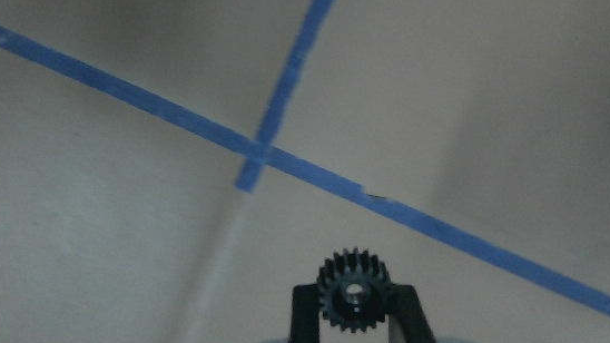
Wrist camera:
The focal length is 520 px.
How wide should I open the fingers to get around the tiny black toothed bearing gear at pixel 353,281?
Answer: 2.1 centimeters
